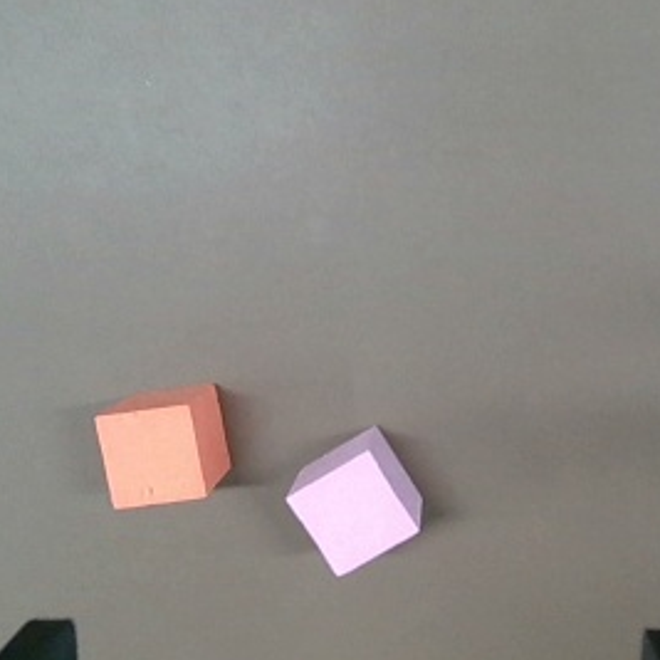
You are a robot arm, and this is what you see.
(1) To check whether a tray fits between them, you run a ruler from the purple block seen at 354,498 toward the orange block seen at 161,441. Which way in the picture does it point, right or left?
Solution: Left.
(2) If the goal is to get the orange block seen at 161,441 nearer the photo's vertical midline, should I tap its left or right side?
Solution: Left.
